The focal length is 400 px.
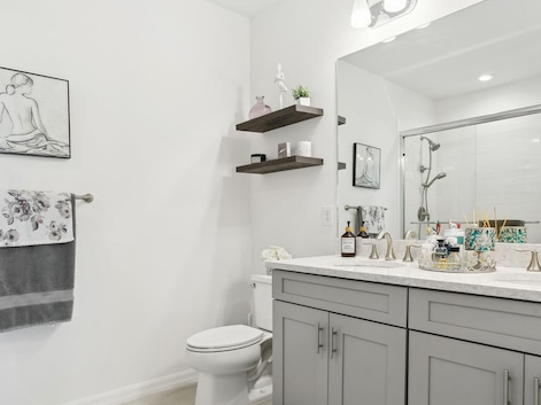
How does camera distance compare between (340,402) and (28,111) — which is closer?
(340,402)

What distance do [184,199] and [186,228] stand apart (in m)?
0.20

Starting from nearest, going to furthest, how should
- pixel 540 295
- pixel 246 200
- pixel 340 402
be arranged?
1. pixel 540 295
2. pixel 340 402
3. pixel 246 200

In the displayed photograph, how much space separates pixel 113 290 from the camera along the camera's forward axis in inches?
93.7

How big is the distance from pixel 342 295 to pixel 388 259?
0.54 m

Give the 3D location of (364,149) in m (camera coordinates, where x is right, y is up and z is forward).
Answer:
(0.54, 0.30, 2.24)

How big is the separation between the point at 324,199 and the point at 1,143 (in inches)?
68.9

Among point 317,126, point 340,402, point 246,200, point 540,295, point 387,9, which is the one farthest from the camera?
point 246,200

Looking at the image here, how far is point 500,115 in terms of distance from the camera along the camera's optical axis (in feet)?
5.67

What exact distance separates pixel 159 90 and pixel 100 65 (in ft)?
1.20

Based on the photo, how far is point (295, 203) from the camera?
2.66 metres

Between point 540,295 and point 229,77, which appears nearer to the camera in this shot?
point 540,295

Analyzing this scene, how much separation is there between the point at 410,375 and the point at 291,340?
619mm

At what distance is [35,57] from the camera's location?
7.11 ft

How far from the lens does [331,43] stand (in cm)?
245

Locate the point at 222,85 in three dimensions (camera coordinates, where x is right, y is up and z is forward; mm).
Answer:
(-346, 844, 2905)

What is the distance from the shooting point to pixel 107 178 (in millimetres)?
2382

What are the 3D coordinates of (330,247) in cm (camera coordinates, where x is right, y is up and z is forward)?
(37, -28, 243)

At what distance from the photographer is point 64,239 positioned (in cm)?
212

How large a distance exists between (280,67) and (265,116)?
44 cm

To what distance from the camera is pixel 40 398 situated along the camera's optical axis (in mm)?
2099

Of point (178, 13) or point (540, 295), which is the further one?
point (178, 13)

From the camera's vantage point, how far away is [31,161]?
214 centimetres
